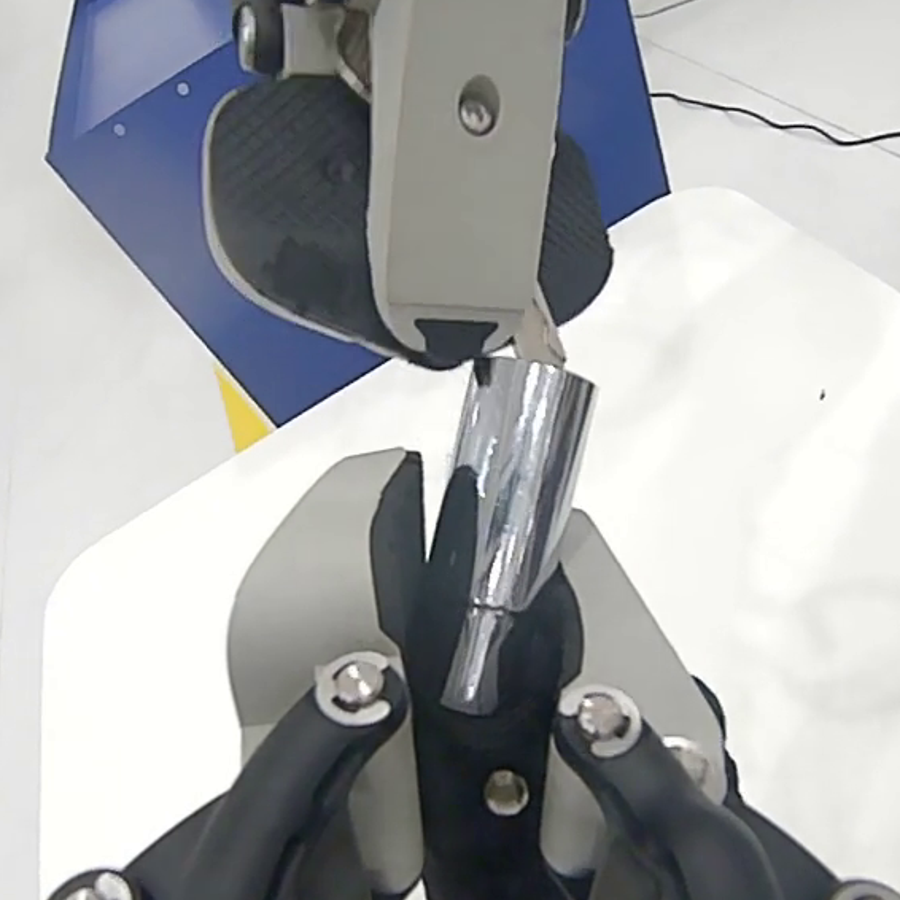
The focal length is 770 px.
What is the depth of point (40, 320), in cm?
238.6
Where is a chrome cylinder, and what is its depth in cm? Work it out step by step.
Position in the image: (520, 433)
Opposite edges: (462, 712), (537, 362)
Span in pixels = √((537 - 462)² + (712 - 362)²) = 358 px
Actual span ≈ 4.8 cm
Distance from the camera = focal length · actual span / span in pixels = 770 · 4.8 / 358 = 10.3 cm
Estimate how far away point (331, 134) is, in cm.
10.6
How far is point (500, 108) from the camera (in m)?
0.09
